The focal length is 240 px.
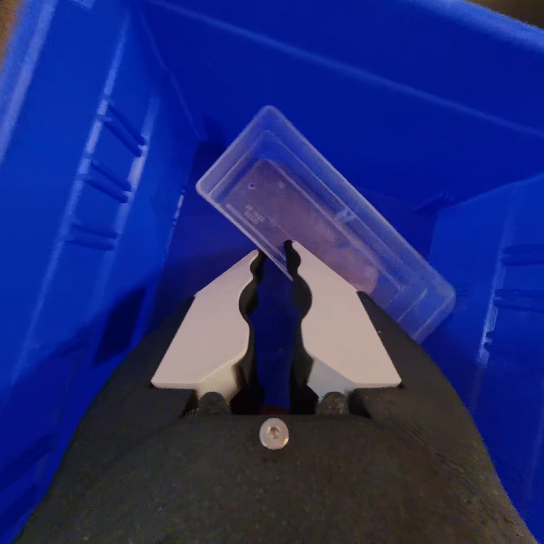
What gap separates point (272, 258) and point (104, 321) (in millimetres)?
91

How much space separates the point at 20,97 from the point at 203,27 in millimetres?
70

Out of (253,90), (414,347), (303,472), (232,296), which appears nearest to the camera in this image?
(303,472)

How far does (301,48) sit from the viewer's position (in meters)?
0.09

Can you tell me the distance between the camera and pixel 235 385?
72mm

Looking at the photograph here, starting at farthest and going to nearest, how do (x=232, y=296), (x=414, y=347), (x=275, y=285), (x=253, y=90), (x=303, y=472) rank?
(x=275, y=285) > (x=253, y=90) > (x=232, y=296) > (x=414, y=347) > (x=303, y=472)

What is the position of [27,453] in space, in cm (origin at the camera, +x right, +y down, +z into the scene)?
(-9.7, 7.2, 9.5)

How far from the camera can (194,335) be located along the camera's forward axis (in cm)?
7.8

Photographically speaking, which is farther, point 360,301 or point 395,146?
point 395,146

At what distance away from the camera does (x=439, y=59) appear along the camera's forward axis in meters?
0.09

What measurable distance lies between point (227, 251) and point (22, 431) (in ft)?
0.40

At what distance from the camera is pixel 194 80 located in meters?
0.12

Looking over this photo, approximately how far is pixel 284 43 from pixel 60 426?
0.617 feet

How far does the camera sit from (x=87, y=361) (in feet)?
0.37

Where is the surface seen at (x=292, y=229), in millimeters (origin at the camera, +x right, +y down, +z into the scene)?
(13, -28, 155)

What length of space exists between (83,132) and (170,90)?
0.06 metres

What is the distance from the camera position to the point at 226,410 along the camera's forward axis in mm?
57

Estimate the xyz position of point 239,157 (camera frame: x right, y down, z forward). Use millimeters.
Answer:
(-19, -66, 138)

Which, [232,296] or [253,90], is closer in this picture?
[232,296]

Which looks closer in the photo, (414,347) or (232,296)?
(414,347)

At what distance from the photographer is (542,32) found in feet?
0.24

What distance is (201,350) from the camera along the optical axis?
7.3 centimetres
